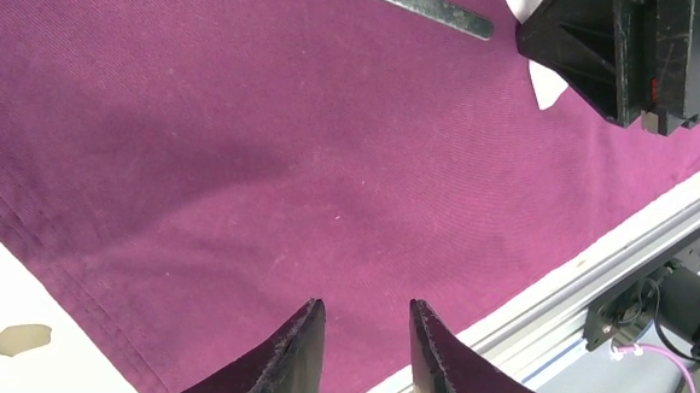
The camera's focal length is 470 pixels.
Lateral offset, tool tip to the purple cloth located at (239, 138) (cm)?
left: 4.9
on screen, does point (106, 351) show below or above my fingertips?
Below
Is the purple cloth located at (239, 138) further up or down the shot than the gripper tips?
Up
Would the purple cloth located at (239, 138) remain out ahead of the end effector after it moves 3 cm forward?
Yes
